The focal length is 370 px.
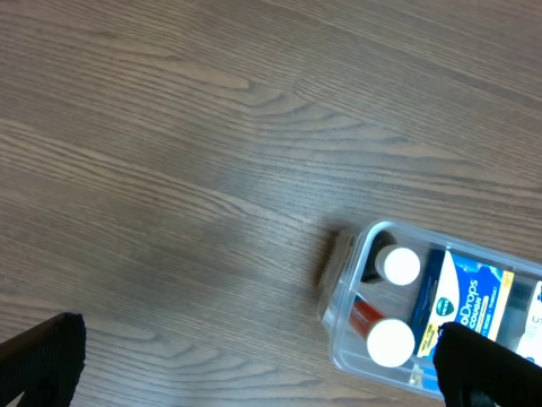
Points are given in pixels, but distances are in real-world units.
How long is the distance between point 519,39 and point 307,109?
265 mm

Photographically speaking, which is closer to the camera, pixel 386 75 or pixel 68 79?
pixel 68 79

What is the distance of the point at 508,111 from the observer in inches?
16.81

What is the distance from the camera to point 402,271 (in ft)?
0.952

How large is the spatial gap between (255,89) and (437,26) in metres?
0.220

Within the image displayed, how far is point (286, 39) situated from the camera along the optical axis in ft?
1.296

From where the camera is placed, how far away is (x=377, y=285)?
407 millimetres

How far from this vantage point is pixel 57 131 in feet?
1.197

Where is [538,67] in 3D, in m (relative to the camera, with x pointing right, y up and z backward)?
(0.310, 0.158, -0.432)

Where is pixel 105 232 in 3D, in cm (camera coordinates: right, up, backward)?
(-17.0, -3.0, -37.1)

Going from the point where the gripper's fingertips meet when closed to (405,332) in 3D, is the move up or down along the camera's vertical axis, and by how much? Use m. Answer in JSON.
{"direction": "down", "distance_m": 0.058}

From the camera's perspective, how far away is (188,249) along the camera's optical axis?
0.381m

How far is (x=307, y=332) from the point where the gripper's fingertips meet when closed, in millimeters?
323

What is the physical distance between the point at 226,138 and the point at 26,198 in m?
0.212

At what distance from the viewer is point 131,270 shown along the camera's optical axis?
374 millimetres

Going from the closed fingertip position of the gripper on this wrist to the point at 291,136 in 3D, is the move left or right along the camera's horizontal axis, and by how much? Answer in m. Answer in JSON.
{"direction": "right", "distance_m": 0.026}

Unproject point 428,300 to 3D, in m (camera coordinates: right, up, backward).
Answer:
(0.166, -0.102, -0.390)

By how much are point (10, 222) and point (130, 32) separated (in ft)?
0.752

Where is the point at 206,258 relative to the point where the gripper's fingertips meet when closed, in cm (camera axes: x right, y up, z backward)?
(-6.4, -2.3, -28.8)

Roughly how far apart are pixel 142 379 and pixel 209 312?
97 mm

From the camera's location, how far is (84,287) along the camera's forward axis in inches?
14.48

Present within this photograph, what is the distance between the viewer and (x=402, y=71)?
0.411 m

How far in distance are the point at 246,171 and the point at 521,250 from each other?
1.080 ft

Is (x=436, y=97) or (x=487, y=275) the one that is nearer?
(x=487, y=275)
